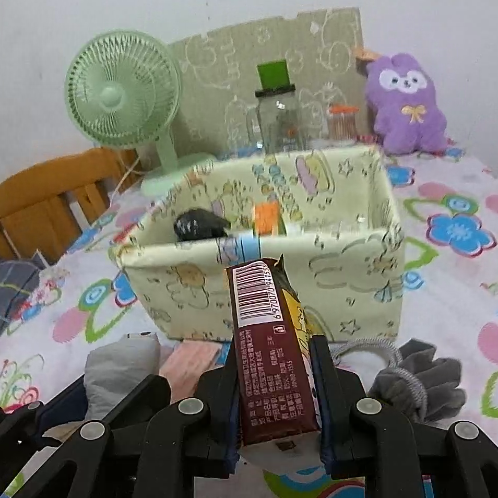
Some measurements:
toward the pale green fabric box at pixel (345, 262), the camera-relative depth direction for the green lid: closer
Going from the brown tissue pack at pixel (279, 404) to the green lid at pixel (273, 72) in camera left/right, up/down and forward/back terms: 0.8 centimetres left, 35.5 centimetres up and 38.9 centimetres forward.
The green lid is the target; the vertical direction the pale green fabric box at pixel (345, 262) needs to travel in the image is up.
